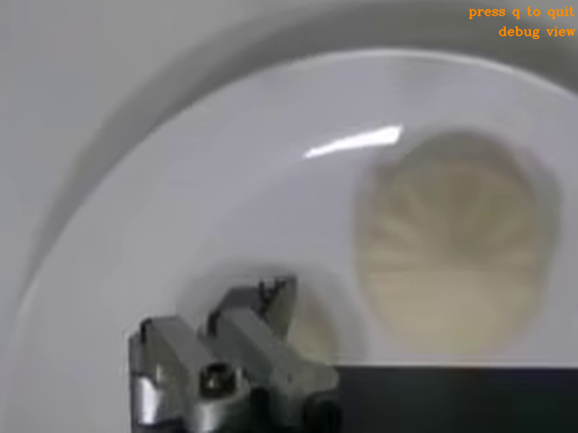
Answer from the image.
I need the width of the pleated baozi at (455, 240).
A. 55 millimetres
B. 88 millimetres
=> B. 88 millimetres
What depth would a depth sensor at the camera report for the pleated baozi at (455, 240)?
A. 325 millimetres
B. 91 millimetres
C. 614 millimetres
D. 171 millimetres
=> A. 325 millimetres
